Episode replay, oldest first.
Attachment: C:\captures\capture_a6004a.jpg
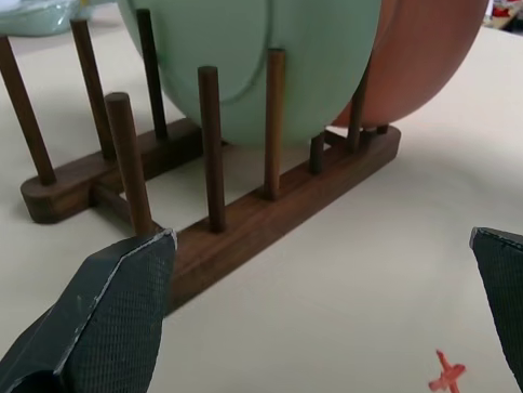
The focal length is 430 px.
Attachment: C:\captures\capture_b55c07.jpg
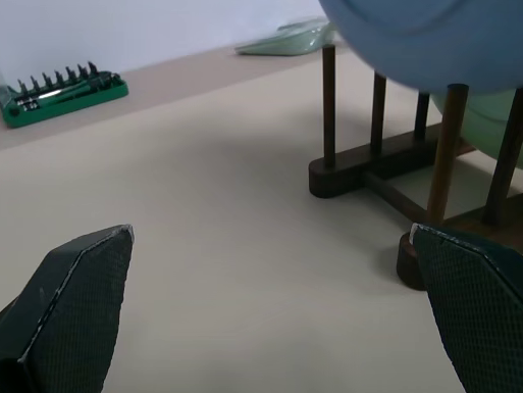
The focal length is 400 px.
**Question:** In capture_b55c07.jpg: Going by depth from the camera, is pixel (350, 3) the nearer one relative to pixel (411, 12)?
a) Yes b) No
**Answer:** b

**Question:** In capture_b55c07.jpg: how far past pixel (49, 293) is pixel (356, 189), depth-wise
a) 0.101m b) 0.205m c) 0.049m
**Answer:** b

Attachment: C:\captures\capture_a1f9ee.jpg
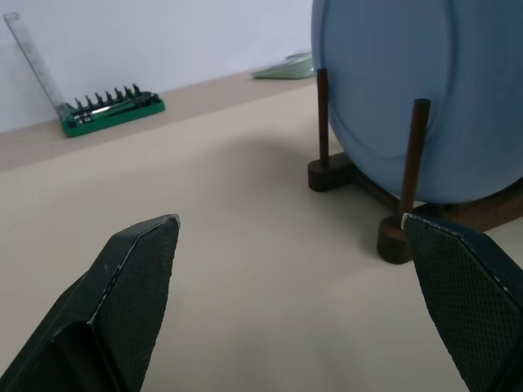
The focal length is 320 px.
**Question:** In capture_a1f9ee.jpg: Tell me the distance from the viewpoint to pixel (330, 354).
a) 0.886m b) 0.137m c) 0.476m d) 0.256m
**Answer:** b

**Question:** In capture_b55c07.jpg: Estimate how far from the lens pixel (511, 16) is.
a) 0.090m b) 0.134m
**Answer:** b

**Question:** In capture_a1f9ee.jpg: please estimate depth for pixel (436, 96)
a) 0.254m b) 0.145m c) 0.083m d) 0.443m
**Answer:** b

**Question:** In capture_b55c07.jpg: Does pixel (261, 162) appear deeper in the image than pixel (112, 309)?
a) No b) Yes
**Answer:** b

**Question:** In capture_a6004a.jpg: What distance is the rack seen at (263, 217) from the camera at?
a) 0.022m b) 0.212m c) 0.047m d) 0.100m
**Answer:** b

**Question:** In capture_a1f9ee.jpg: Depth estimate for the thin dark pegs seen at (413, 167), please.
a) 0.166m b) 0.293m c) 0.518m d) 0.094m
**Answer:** a

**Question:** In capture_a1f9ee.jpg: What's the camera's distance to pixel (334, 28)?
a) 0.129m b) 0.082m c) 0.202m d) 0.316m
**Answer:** c

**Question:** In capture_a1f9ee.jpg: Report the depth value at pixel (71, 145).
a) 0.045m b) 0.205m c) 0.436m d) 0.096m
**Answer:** c

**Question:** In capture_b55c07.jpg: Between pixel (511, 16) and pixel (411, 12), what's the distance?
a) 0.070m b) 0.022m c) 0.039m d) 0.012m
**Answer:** c

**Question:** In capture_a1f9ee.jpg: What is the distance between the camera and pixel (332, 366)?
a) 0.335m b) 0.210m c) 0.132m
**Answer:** c

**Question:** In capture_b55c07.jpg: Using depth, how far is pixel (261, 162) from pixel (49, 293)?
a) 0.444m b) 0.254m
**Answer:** b

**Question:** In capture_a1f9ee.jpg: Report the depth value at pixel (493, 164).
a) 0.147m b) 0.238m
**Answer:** a

